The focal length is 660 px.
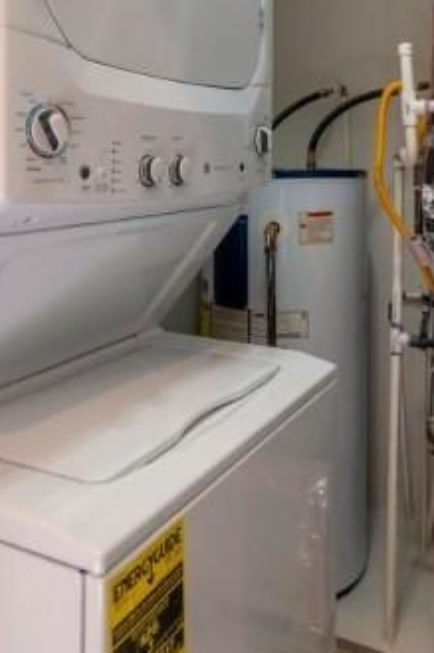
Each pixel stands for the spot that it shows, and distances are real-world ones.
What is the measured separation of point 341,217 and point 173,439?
4.60ft

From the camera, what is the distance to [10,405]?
128cm

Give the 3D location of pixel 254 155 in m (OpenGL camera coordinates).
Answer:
(0.09, 0.40, -1.50)

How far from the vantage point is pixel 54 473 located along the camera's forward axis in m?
1.00

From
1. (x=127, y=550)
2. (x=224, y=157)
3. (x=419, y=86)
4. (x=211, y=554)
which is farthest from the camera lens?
(x=419, y=86)

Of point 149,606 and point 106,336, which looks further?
point 106,336

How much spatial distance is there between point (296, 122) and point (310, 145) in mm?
212

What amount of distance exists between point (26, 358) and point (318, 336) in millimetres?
1218

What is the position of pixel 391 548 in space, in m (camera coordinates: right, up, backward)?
(0.56, -0.69, -2.20)

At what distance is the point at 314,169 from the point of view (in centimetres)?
243

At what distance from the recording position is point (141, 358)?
161 cm

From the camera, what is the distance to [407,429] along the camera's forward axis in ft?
9.00

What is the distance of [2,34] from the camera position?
0.81m

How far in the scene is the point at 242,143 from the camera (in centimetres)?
143

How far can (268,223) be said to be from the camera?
88.7 inches

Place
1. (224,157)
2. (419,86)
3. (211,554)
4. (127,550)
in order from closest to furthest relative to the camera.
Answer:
(127,550) < (211,554) < (224,157) < (419,86)

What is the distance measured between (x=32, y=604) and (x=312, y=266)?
161cm

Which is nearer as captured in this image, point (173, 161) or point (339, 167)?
point (173, 161)

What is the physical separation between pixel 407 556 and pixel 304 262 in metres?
1.25

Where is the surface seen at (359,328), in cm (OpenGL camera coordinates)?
(54, 1, -247)

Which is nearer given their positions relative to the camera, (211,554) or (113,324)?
(211,554)

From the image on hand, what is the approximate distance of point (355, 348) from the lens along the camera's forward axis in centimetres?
244

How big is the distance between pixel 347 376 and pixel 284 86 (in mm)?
1285
